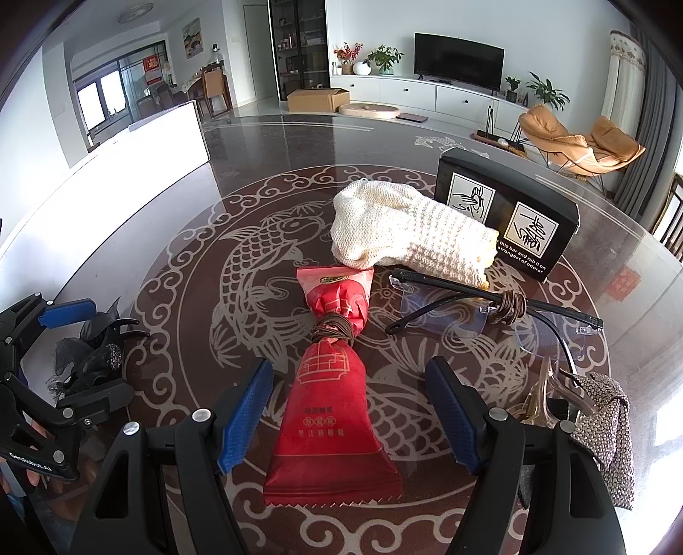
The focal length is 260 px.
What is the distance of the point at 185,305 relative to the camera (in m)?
0.15

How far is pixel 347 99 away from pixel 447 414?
3.07m

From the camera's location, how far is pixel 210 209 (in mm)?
229

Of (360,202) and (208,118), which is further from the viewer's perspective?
(208,118)

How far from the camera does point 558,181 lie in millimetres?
271

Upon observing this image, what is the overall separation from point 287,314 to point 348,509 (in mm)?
109

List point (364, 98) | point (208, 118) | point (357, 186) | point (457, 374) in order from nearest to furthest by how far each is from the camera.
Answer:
point (457, 374), point (357, 186), point (364, 98), point (208, 118)

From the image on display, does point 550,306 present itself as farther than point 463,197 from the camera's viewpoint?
No

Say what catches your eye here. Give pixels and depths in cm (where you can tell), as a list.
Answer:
- black box (512, 213): 13.8 cm
- red snack packet (331, 397): 8.0 cm
- cream knitted cloth (406, 230): 13.4 cm
- rhinestone bow clip (606, 427)

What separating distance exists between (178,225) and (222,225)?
0.06 metres

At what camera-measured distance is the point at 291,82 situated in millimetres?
2525

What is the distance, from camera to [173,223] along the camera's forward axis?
8.71 inches

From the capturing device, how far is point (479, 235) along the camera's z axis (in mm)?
134

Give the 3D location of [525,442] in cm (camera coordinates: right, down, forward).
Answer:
(5.1, 4.2, 5.3)

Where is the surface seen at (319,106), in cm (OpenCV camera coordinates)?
(-27.1, -194.1, 223.1)

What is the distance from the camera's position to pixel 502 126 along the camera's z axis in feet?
5.69

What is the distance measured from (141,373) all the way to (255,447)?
92 mm

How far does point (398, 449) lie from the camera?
0.10 m
